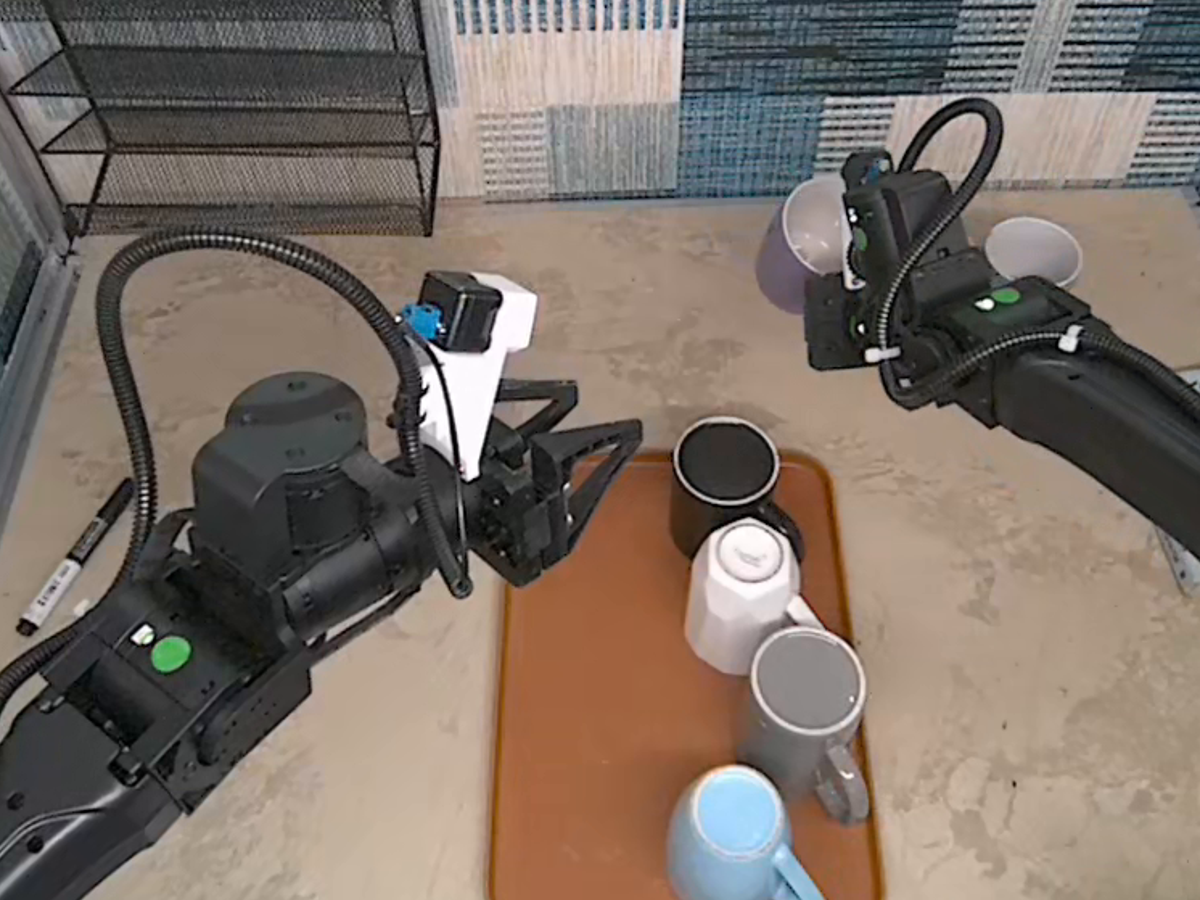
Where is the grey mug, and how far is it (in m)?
(808, 686), 0.793 m
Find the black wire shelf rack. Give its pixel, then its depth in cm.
(137, 24), 110.6 cm
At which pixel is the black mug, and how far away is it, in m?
(724, 466), 0.922 m
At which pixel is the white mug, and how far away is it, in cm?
(745, 573), 84.8 cm
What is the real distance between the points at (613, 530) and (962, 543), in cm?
28.3
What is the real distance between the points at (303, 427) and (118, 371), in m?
0.10
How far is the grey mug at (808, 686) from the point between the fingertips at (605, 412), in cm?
26.7
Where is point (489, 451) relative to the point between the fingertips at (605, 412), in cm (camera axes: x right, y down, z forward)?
-5.6, 1.3, -7.7
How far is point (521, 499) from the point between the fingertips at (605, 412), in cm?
10.8
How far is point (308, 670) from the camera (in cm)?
51.9
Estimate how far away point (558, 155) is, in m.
1.23
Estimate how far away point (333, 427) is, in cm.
49.8
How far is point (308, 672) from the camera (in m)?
0.52
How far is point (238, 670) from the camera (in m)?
0.49
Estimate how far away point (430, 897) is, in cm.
82.3
